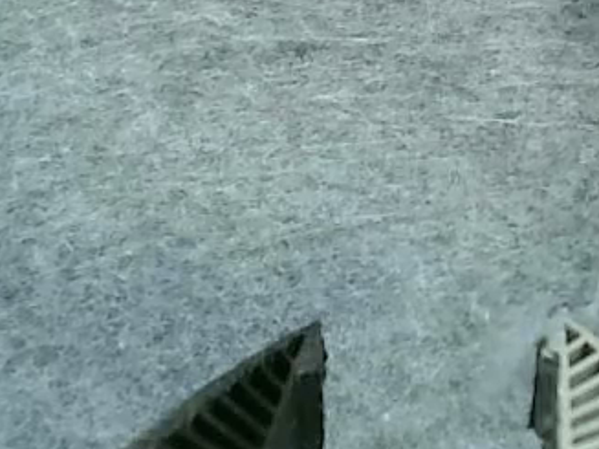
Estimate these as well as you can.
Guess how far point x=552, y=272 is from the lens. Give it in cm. 17.6 cm
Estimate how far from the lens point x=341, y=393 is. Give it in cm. 16.7 cm
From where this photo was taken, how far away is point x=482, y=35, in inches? 7.9 in
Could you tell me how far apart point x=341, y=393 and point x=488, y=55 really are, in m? 0.090 m
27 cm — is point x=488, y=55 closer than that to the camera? Yep
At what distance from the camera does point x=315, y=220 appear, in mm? 183 mm
